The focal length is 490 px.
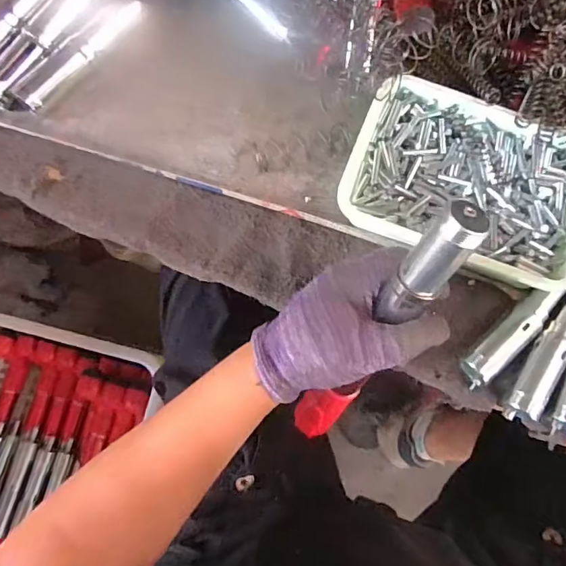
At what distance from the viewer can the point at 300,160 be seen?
0.386m

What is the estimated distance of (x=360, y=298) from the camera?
294mm

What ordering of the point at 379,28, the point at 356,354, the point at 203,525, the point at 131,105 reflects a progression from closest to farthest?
the point at 356,354 → the point at 379,28 → the point at 131,105 → the point at 203,525

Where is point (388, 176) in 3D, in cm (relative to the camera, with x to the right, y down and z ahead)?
(8.0, -8.1, 35.7)

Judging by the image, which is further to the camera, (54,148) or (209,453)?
(54,148)

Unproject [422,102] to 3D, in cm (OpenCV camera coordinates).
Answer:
(10.9, -14.2, 36.3)

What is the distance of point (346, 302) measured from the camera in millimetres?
293

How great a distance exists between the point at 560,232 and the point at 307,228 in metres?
0.185

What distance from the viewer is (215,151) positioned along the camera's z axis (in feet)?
1.273

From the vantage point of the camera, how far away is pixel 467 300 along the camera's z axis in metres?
0.357

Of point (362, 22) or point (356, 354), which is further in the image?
point (362, 22)

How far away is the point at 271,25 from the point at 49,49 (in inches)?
7.11

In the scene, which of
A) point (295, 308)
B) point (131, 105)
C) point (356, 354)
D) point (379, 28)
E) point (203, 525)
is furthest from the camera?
point (203, 525)

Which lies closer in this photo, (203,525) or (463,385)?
(463,385)

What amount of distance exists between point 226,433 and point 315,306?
10.2cm

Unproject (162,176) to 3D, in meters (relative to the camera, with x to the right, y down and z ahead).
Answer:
(-0.093, -0.084, 0.382)

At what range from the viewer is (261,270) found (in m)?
0.372

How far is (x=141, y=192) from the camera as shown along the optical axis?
38.3 centimetres

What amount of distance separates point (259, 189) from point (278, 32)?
0.139 metres

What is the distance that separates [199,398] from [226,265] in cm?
9.8

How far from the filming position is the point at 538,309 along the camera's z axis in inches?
13.49

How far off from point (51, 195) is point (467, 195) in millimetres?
323

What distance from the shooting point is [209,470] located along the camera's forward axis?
1.114ft
